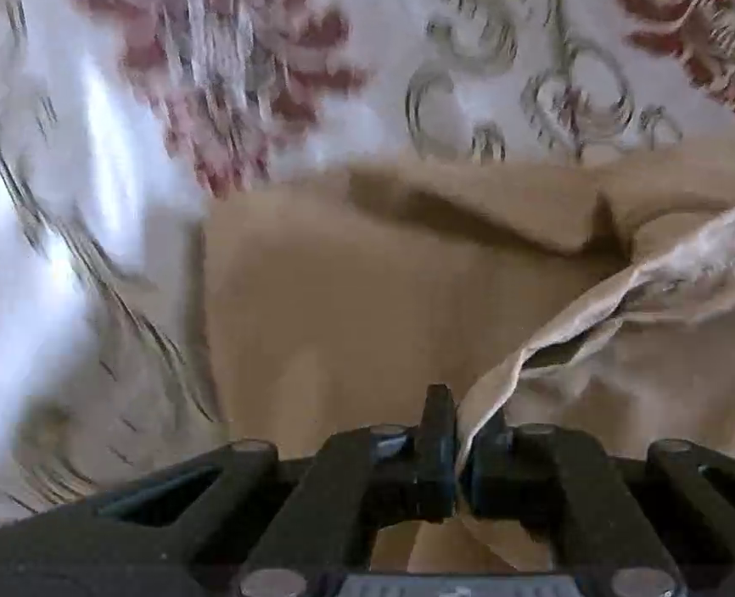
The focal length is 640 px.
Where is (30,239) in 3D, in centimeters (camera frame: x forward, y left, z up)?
(22.4, 13.5, 2.1)

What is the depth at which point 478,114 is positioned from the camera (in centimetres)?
32.1

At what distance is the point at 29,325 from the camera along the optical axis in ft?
0.686

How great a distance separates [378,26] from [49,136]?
0.657ft

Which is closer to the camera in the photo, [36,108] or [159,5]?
[36,108]

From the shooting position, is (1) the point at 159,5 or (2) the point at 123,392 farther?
(1) the point at 159,5

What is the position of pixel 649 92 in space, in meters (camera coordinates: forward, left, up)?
(0.321, -0.160, 0.118)

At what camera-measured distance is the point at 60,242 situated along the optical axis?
23.1cm

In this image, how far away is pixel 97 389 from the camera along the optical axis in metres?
0.214

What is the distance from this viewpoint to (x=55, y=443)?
0.194 meters

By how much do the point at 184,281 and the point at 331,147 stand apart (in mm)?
103

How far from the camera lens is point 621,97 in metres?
0.318

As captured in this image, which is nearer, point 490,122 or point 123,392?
point 123,392

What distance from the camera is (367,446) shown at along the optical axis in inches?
3.81

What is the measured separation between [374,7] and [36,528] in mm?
355

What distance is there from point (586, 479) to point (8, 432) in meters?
0.185

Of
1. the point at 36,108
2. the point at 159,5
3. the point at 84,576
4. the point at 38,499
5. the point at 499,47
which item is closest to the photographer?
the point at 84,576

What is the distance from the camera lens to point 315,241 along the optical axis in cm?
23.8

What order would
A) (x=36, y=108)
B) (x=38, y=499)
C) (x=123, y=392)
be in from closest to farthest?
(x=38, y=499) → (x=123, y=392) → (x=36, y=108)

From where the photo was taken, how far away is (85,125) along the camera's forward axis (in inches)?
10.01

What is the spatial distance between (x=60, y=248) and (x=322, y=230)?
0.107 m

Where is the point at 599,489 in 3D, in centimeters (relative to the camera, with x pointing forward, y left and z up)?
(7.7, -3.0, -2.6)

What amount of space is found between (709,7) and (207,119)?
0.329 meters
